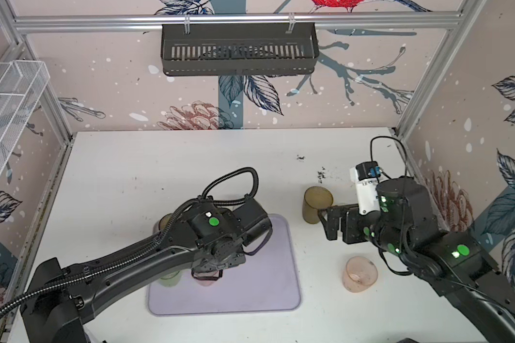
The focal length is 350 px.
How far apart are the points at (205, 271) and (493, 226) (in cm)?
71.8
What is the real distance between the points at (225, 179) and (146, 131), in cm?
64.2
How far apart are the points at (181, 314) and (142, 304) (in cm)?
10.0
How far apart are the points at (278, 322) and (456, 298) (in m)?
0.452
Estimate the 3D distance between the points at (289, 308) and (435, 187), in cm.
62.1
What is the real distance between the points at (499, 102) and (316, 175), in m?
0.488
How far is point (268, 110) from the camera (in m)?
1.214
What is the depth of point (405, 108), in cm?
119.6
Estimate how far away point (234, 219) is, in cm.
58.9
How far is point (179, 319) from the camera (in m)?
0.841
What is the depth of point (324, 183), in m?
1.099
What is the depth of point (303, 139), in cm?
121.3
